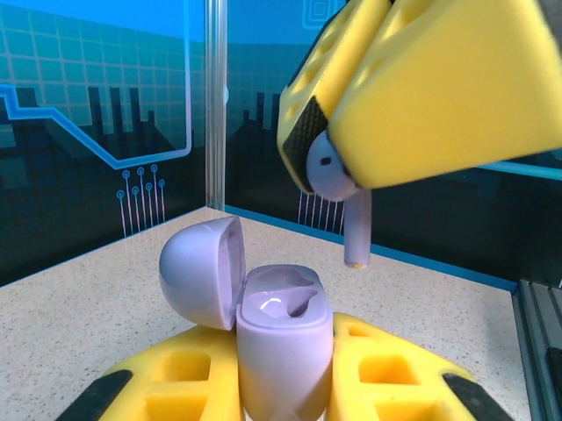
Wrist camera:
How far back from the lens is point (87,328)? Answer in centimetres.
That's 44.9 centimetres.
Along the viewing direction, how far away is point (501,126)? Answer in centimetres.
Looks like 5.6 centimetres.
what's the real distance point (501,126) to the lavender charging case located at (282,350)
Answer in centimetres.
Approximately 5.3 centimetres.
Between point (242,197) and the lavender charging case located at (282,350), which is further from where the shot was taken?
The more distant is point (242,197).
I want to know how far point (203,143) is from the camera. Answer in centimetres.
Its depth is about 88.8 centimetres.
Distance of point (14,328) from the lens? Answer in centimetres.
About 44.0 centimetres.
